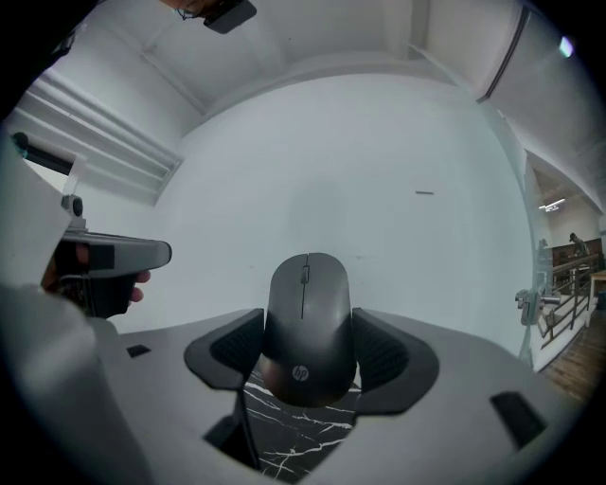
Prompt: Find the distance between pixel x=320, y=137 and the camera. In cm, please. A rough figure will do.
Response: 65

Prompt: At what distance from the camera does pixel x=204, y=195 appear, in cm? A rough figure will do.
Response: 83

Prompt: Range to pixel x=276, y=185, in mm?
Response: 677

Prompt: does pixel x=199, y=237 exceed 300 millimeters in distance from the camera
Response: yep

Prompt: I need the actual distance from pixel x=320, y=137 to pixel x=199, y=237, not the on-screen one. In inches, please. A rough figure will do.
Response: 36

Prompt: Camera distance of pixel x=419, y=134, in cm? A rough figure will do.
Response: 51

